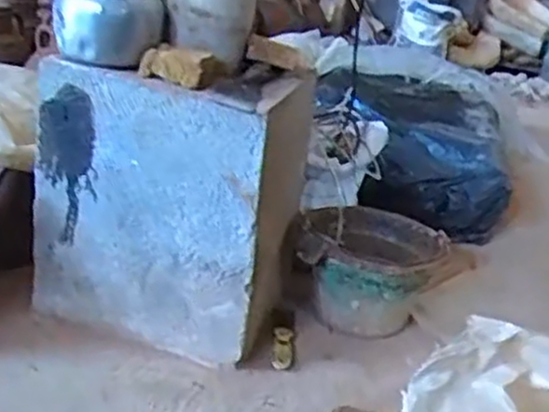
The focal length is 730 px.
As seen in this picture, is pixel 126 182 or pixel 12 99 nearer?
pixel 126 182

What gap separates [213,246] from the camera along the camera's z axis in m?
1.060

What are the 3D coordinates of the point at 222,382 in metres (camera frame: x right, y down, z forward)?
(-0.077, 0.261, 1.081)

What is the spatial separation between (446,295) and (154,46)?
28.81 inches

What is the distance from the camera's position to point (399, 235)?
133.1 cm

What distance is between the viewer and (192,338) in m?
1.115

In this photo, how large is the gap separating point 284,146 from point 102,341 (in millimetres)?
418

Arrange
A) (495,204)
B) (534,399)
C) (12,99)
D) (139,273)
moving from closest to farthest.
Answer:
(534,399) < (139,273) < (12,99) < (495,204)

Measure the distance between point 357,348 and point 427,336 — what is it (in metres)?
0.133

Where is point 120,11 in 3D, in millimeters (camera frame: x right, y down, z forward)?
(-211, -267, 1001)

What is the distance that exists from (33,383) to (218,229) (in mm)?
337

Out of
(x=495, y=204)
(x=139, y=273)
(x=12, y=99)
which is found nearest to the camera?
(x=139, y=273)

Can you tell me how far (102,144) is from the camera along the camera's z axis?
3.404ft

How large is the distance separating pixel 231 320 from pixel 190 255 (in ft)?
0.371

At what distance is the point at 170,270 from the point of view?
1.094 m

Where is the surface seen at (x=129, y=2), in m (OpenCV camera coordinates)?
(-0.200, -0.280, 1.001)

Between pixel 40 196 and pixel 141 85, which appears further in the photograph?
pixel 40 196

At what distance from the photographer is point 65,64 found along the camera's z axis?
1.027 metres

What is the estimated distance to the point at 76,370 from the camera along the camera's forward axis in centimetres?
105.5

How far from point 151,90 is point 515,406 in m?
0.614

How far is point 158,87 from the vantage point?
1000mm

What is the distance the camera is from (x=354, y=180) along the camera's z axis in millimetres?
1387

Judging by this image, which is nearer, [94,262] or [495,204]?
[94,262]
